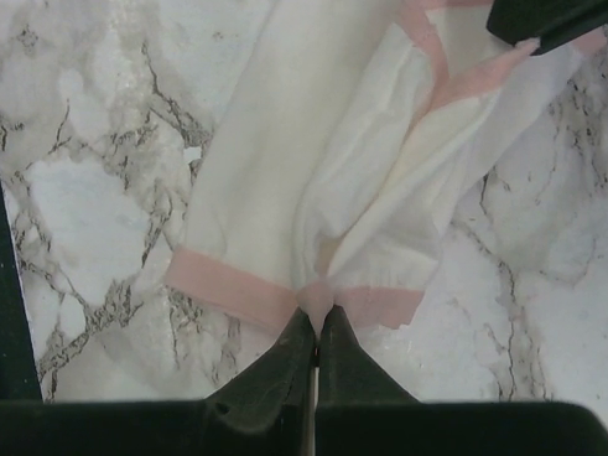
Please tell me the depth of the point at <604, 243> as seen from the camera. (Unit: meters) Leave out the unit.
0.202
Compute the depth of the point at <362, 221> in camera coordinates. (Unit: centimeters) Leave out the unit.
13.3
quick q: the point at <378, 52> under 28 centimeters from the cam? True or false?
true
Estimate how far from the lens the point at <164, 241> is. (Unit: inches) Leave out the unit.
7.7
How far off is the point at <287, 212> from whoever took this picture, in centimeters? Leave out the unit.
18.1
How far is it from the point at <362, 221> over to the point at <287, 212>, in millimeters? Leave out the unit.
53
